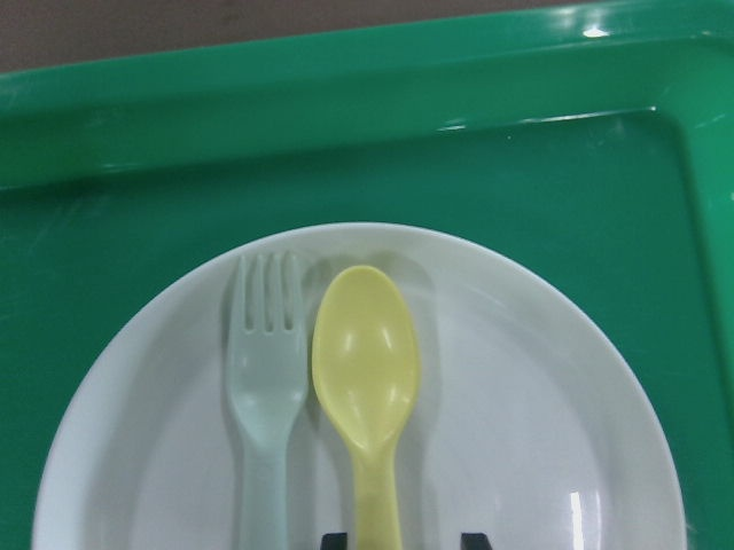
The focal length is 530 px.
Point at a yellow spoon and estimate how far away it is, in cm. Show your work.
Pixel: (365, 348)
Opposite edges: (323, 407), (412, 407)
Size in the image = 412 - 323 = 89 px
Real size ≈ 2.6 cm
Distance = focal length * real size / size in the image = 530 * 2.6 / 89 = 15.5 cm
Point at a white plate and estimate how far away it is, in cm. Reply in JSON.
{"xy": [533, 446], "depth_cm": 16.7}
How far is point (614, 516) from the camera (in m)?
0.163
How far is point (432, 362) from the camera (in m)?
0.169
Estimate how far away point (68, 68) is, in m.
0.148
